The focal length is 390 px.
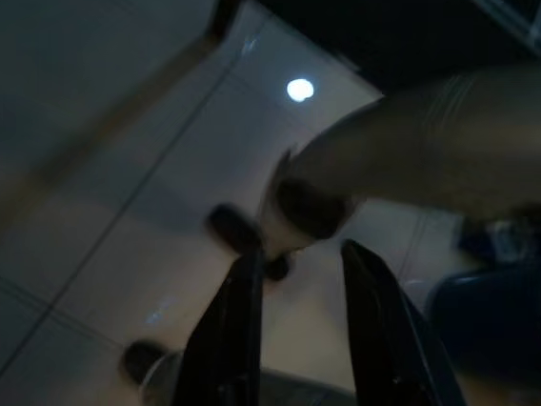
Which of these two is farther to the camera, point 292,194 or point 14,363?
point 14,363

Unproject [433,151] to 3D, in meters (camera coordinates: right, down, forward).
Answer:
(0.100, -0.032, 0.241)

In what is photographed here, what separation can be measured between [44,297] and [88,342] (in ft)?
0.31

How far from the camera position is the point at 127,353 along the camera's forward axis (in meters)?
0.59

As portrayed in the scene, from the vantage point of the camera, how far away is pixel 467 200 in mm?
242

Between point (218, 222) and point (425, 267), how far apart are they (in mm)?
474

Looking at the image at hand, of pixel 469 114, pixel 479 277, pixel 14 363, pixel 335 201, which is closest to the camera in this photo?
pixel 469 114

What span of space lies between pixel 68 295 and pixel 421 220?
722mm

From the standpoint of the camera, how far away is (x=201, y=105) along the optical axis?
0.77 metres

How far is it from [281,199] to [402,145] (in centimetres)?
15.6

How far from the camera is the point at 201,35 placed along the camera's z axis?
2.684ft

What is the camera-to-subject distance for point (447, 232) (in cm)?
90.1

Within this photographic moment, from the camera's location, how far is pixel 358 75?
937mm

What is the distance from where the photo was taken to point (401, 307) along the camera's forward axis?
8.1 centimetres

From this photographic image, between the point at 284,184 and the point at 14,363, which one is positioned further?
the point at 14,363

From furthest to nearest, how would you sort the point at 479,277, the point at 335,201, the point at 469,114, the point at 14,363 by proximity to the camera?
the point at 479,277, the point at 14,363, the point at 335,201, the point at 469,114

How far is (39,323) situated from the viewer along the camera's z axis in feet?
1.83

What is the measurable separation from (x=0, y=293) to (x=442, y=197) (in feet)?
1.98

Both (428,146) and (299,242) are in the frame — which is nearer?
(428,146)

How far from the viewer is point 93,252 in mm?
616

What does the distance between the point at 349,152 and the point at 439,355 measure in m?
0.24

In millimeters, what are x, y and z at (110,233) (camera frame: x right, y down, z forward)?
(-265, 51, 633)

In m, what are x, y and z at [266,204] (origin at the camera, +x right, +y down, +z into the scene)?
(-0.006, 0.001, 0.425)
